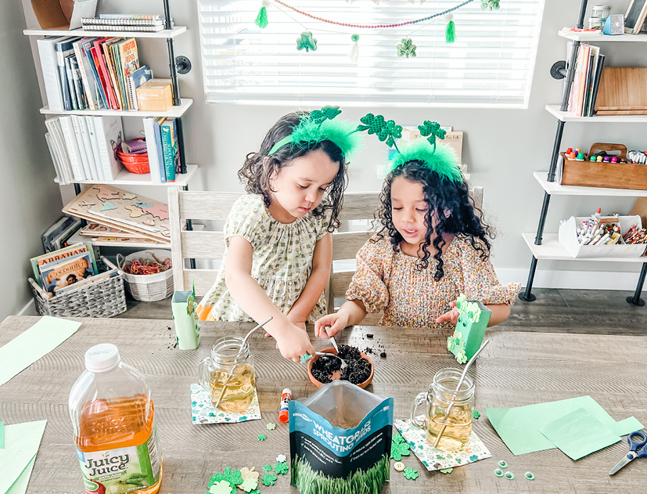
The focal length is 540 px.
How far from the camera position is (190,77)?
2620 millimetres

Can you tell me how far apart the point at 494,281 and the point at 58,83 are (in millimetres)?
2055

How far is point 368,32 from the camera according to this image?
8.33 feet

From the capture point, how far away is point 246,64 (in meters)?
2.62

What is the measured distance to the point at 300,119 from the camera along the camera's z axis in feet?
4.31

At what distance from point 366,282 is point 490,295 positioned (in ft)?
1.06

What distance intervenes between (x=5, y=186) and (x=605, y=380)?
96.2 inches

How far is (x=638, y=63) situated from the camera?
2.49 m

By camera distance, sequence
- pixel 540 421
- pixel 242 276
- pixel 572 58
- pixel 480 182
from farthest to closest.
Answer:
1. pixel 480 182
2. pixel 572 58
3. pixel 242 276
4. pixel 540 421

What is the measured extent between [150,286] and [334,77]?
54.4 inches

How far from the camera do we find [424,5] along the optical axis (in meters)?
2.47

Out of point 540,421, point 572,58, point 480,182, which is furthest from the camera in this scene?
point 480,182

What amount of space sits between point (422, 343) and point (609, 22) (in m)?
1.79

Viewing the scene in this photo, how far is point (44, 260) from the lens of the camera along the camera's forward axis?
8.36ft

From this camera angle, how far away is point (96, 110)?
2455 millimetres

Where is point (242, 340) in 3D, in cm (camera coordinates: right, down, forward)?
(-17, 19, 111)

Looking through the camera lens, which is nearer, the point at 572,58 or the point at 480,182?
the point at 572,58

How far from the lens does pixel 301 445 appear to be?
2.88 feet

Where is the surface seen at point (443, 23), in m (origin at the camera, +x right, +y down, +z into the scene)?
(0.55, -1.03, 2.51)

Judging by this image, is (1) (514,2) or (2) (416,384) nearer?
(2) (416,384)

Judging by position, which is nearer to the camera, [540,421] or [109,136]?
[540,421]

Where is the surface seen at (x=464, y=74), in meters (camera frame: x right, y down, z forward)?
(0.68, -0.83, 2.62)

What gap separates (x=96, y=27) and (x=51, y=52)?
0.74 feet
